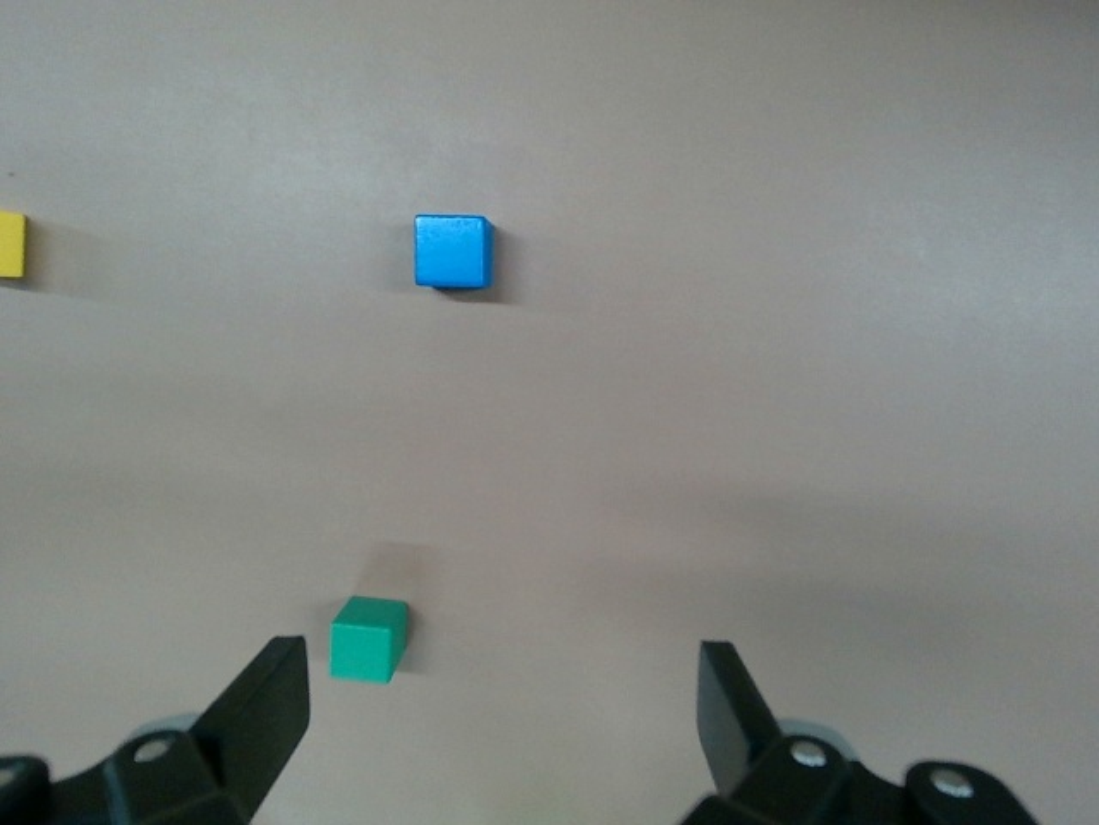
Does the blue block @ (452, 241) measure less than 32 millimetres from side to side? (yes/no)
no

What is the distance between the blue block @ (452, 241) and the yellow block @ (12, 224), measured point to point? Answer in a sentence.
It's about 352 millimetres.

